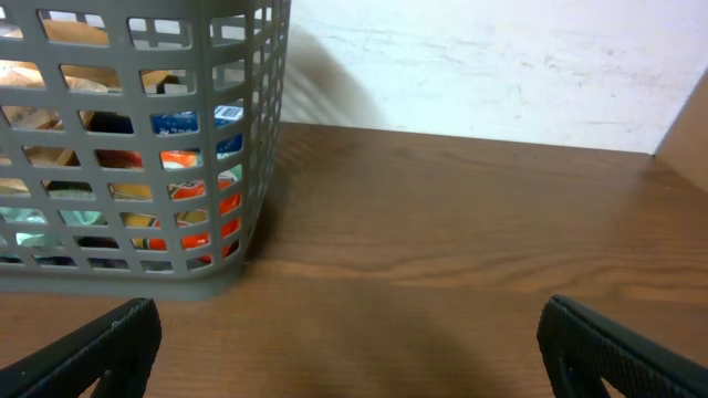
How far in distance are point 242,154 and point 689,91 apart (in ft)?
2.358

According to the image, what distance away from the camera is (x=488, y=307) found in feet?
1.038

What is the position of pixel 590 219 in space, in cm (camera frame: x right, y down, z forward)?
(30.0, 2.8, 44.6)

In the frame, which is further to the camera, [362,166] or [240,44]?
[362,166]

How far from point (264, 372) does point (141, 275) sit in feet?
0.378

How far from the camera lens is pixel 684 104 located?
58.5 centimetres

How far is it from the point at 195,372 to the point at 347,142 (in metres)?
0.404

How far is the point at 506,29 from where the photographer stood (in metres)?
0.532

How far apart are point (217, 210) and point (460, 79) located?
47.2 centimetres

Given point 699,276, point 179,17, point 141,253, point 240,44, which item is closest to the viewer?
point 179,17

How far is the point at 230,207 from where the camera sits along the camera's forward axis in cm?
25.4

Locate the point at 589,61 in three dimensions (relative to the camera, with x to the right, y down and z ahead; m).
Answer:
(0.370, -0.211, 0.552)

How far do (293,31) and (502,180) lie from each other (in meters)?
0.382

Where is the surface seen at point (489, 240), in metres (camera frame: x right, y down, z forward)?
(0.153, 0.048, 0.396)

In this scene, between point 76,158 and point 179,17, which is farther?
point 76,158

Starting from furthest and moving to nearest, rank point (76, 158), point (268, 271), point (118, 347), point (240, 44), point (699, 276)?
point (699, 276) > point (268, 271) > point (76, 158) > point (240, 44) > point (118, 347)

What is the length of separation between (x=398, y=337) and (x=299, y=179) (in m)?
0.250

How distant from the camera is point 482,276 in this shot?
34.7 centimetres

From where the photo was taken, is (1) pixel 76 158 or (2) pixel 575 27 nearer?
(1) pixel 76 158

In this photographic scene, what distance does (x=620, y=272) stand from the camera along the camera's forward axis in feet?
1.208

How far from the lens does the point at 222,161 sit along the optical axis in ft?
0.720

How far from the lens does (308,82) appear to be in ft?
1.924

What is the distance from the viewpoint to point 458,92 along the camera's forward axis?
0.586m
